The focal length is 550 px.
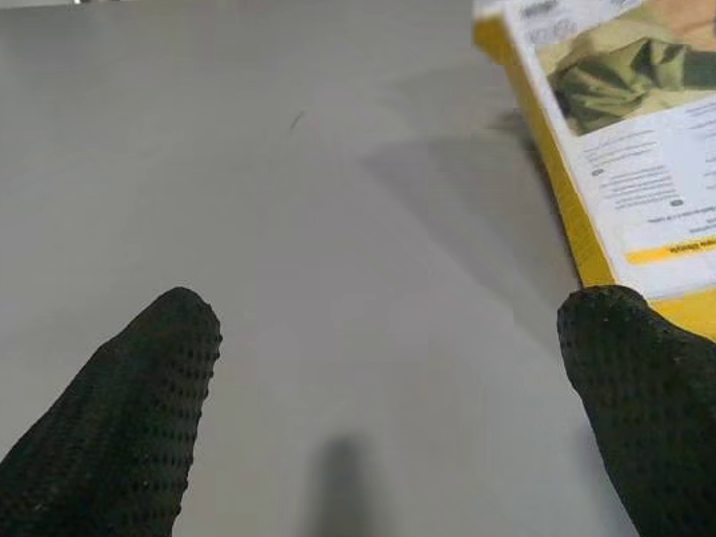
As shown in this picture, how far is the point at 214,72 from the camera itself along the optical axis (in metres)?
0.427

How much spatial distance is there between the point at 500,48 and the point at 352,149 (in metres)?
0.092

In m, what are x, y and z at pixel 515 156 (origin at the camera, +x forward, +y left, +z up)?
(0.285, -0.082, 0.058)

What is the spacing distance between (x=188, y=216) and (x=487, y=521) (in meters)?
0.190

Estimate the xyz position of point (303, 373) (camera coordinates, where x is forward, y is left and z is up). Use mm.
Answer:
(179, 18, -35)

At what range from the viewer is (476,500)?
143 millimetres

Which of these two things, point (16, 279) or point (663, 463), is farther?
point (16, 279)

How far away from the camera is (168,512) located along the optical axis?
0.244ft

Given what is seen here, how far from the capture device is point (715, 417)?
0.062 meters

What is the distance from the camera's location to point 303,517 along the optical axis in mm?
142

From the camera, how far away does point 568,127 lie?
216 mm

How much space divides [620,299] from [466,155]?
0.213 meters

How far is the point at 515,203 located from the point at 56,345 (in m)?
0.201

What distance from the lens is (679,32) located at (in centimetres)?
21.1

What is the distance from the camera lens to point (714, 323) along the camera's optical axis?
0.562ft

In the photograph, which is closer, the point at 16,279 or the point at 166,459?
the point at 166,459

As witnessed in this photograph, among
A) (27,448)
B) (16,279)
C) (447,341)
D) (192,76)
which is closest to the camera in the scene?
(27,448)

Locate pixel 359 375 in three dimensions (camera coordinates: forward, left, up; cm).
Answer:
(17.7, 0.0, -3.5)

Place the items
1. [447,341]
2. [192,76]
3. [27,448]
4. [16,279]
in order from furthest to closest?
1. [192,76]
2. [16,279]
3. [447,341]
4. [27,448]

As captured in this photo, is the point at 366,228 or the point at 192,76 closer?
the point at 366,228

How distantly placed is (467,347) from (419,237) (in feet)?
0.214

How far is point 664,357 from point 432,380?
0.346ft

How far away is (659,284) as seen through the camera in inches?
6.72
